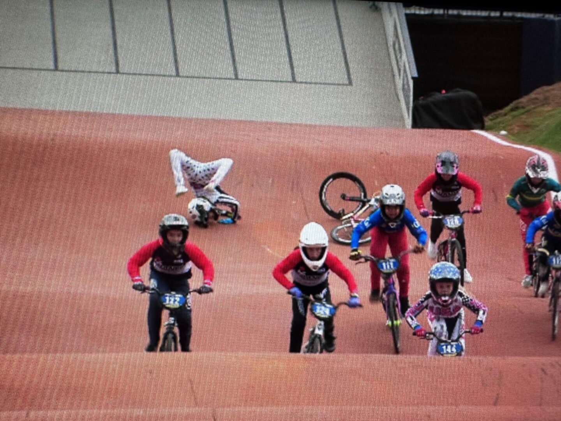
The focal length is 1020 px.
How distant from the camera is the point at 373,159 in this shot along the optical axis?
69.2 ft

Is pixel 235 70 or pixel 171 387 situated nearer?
pixel 171 387

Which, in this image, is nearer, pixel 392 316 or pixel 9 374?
pixel 9 374

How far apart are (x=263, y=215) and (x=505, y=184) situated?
5010mm

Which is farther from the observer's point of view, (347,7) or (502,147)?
(347,7)

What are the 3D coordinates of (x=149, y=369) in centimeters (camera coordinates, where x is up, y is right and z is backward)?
(-149, -123, -951)

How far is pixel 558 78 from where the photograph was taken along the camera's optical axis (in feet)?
103

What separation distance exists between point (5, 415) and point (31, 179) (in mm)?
11007

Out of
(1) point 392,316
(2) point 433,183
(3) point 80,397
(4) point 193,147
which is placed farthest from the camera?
(4) point 193,147

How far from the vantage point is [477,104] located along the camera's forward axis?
1089 inches

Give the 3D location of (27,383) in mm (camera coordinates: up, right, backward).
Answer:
(-1577, -2306, -9273)

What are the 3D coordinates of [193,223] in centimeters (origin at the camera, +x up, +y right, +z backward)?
(-22, -151, -1758)

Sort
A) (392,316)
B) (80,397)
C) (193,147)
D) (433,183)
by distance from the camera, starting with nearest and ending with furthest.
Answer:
(80,397) < (392,316) < (433,183) < (193,147)

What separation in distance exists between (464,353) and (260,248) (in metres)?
5.61

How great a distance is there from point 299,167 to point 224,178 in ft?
5.97

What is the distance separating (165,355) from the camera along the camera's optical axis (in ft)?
32.0

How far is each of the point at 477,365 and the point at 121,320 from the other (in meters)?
5.00

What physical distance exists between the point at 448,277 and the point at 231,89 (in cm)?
1759

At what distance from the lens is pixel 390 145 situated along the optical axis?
22281 mm

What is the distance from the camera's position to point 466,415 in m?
8.69

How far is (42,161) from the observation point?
64.7 ft

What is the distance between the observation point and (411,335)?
12719 mm

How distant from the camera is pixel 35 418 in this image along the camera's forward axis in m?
8.30
